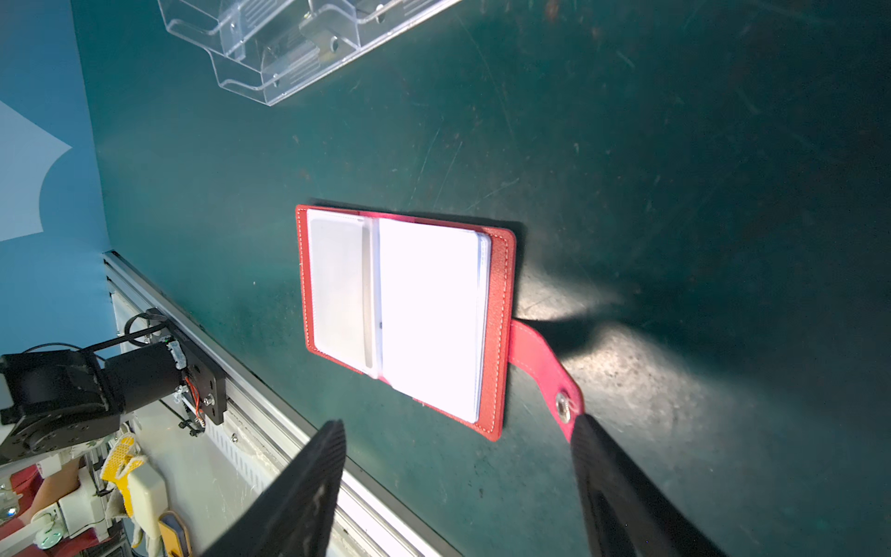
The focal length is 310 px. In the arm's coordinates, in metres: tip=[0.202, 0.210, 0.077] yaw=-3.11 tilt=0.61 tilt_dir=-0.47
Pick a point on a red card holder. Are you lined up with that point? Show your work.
Red card holder: at (496, 343)
Spot straight below the gripper: (518, 359)
Gap right in the picture: about -0.011 m
Gap up in the picture: about 0.005 m
Picture right, in the arm's axes = (cos(yaw), sin(yaw)) = (cos(-3.11), sin(-3.11)) = (-1.000, -0.032)
Picture up, in the arm's axes = (-sin(yaw), cos(yaw)) = (0.032, -1.000)
Move = gap right * picture right + gap up * picture up = -0.011 * (-1.000, -0.032) + 0.005 * (0.032, -1.000) = (0.011, -0.005) m
Goal = tip + move = (0.202, 0.210) + (0.011, -0.005) = (0.213, 0.205) m
Distance to move = sqrt(0.011^2 + (-0.005)^2) = 0.012 m
Lined up (within 0.02 m)? 0.012 < 0.02, so yes
